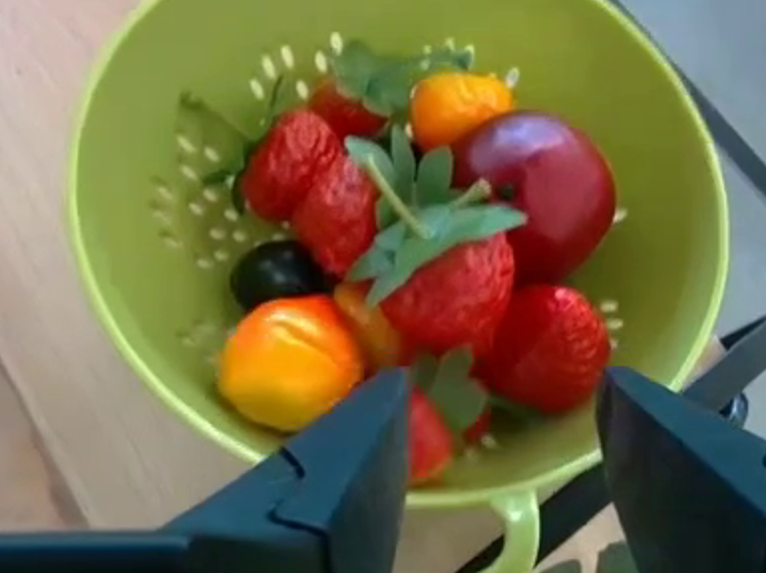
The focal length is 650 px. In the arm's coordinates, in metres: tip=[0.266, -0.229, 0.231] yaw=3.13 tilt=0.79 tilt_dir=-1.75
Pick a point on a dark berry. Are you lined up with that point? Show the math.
Dark berry: at (279, 273)
Where the gripper would land if lowered straight down: (469, 446)
Error right in the picture ~ -0.047 m
Error up in the picture ~ 0.045 m
Picture right, in the arm's axes = (cos(yaw), sin(yaw)) = (cos(3.13), sin(3.13)) = (-1.000, 0.012)
Picture up, in the arm's axes = (-sin(yaw), cos(yaw)) = (-0.012, -1.000)
Move = error right * picture right + error up * picture up = -0.047 * (-1.000, 0.012) + 0.045 * (-0.012, -1.000) = (0.046, -0.046) m
New position = tip + move = (0.266, -0.229) + (0.046, -0.046) = (0.312, -0.275) m
Distance to move = sqrt(0.046**2 + (-0.046)**2) = 0.065 m
Lined up (within 0.02 m)? 0.065 >= 0.02, so no
